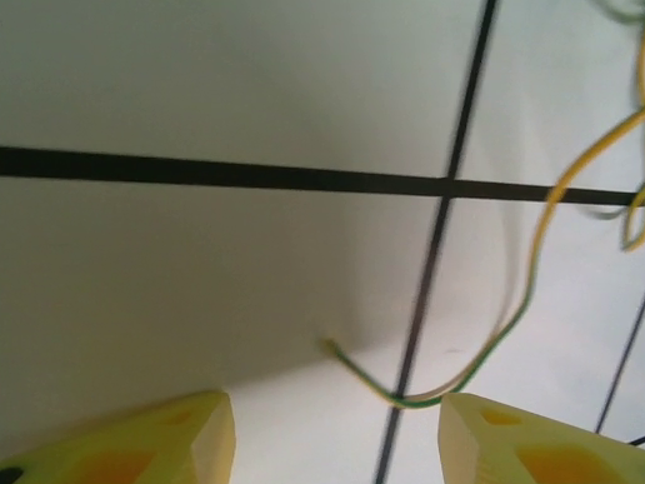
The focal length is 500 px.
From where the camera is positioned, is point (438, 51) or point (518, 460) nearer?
point (518, 460)

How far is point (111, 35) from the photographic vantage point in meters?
0.064

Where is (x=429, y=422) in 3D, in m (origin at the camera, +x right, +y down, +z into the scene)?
(0.027, 0.046, 0.126)

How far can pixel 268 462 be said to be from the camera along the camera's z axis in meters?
0.103

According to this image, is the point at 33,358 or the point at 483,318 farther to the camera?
the point at 483,318

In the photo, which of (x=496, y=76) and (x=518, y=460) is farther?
(x=496, y=76)

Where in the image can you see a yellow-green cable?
[525, 299]

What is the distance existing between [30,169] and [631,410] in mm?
211

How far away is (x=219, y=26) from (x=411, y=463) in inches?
4.41

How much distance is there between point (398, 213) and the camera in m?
0.097

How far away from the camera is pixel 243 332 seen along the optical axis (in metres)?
0.090

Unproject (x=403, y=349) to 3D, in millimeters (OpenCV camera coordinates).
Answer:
(18, 24, 112)

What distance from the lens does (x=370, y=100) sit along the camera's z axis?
0.282 feet

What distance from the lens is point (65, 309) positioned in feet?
0.241

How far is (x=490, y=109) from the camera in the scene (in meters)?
0.100

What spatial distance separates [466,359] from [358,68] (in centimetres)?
7.8

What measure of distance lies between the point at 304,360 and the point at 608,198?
9.3 centimetres

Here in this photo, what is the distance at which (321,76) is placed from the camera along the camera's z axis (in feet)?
0.263
